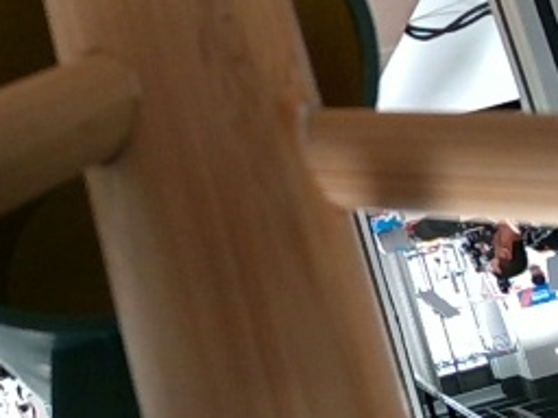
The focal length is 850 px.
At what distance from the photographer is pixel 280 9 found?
80 mm

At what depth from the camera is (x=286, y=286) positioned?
0.243 ft

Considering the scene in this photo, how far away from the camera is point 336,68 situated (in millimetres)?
134

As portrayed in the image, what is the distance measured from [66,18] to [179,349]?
3.3 cm

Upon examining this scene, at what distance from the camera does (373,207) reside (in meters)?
0.08

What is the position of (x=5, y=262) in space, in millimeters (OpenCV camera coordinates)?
(-60, 12, 181)

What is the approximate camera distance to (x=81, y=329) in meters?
0.10

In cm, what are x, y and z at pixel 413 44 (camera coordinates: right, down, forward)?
(16.8, -21.0, 108.6)

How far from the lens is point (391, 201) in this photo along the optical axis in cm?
7.9

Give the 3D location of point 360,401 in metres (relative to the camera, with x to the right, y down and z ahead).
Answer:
(0.007, 0.017, 0.075)

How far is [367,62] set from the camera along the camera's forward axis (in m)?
0.12

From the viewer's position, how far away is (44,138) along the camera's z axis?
2.70 inches

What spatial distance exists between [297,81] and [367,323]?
23 millimetres

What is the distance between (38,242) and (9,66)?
4.8cm

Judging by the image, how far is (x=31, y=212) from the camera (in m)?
0.20

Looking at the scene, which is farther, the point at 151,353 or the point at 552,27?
the point at 552,27
